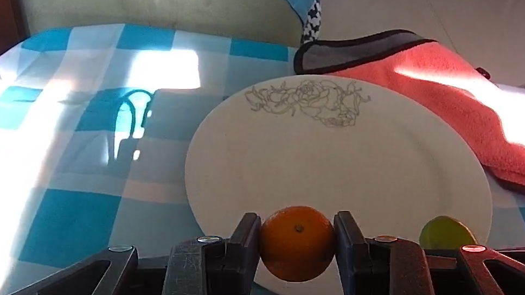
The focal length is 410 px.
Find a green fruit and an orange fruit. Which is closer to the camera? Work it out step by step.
Green fruit: pixel (442, 233), depth ~ 17.4 cm
Orange fruit: pixel (298, 241), depth ~ 13.3 cm
Compare the depths: 13.3 < 17.4
Closer to the camera: orange fruit
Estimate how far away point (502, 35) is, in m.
1.31
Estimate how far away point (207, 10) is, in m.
0.38
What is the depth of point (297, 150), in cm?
28.4
